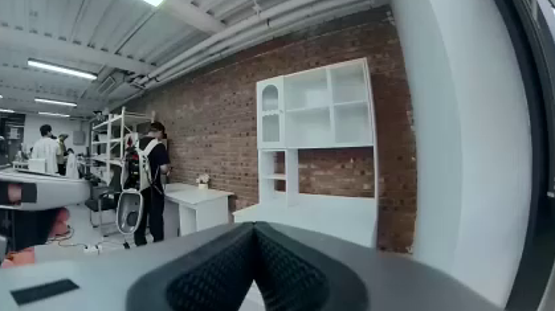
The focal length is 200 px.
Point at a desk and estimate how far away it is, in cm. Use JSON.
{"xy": [317, 213], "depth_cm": 139.2}
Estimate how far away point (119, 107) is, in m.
4.780
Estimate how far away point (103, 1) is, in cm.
172.0
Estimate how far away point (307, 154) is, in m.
1.850
